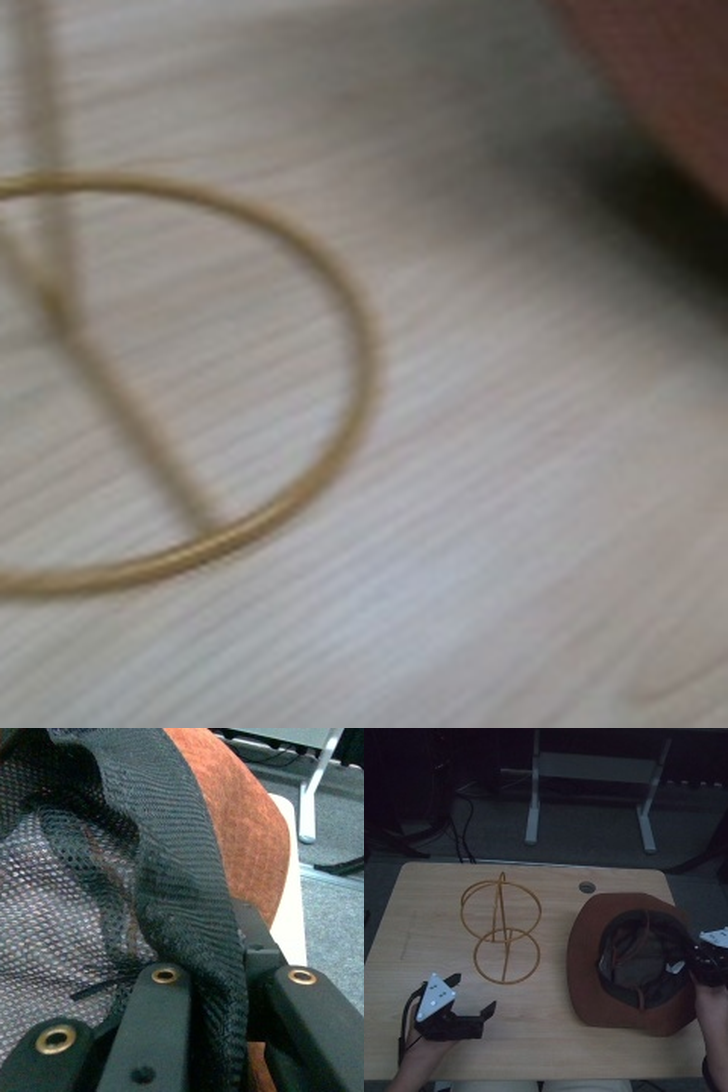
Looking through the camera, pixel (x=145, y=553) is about 22.4 centimeters away.
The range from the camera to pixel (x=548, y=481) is 25.3 centimeters.
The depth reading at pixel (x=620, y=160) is 37.3 centimeters.
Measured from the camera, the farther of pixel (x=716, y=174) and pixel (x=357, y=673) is pixel (x=716, y=174).
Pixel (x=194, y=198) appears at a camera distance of 32.8 centimeters.
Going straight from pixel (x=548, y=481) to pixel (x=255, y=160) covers 16.0 centimeters.
